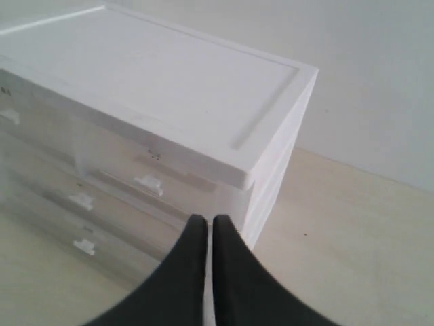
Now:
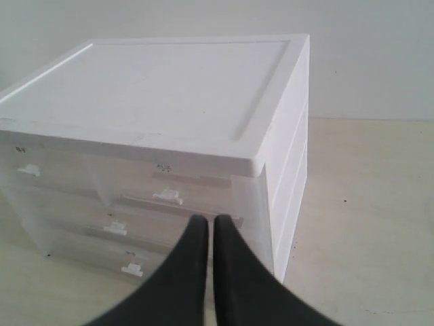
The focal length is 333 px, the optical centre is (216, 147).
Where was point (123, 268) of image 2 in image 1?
[75, 242]
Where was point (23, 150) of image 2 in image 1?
[8, 92]
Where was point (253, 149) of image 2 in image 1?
[250, 163]
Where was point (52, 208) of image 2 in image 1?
[19, 161]
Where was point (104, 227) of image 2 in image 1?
[68, 196]
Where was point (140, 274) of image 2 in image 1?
[92, 252]
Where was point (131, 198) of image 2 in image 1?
[108, 175]
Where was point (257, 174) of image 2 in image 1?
[246, 188]
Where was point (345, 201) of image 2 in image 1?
[305, 235]
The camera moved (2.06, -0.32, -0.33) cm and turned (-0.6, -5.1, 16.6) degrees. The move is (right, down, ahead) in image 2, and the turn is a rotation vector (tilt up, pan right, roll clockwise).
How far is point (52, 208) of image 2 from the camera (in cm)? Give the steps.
Match in image 1: (19, 161)
Lens distortion: small
With the camera's turn undone = (19, 161) rotated by (0.6, 5.1, -16.6) degrees = (68, 206)
Parallax in x = 68 - 52 = 16 px
Pixels from centre = 68 - 216 = -148 px
Depth = (focal length * move right - pixels from centre * move ahead) / parallax = (333 * 2.06 - (-148) * (-0.33)) / 16 = (685.98 - 48.84) / 16 = 637.14 / 16 = 39.8 cm
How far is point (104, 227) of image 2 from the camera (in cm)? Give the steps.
Match in image 1: (68, 196)
Lens distortion: small
With the camera's turn undone = (68, 196) rotated by (0.6, 5.1, -16.6) degrees = (121, 226)
Parallax in x = 121 - 104 = 17 px
Pixels from centre = 121 - 216 = -95 px
Depth = (focal length * move right - pixels from centre * move ahead) / parallax = (333 * 2.06 - (-95) * (-0.33)) / 17 = (685.98 - 31.35) / 17 = 654.63 / 17 = 38.5 cm
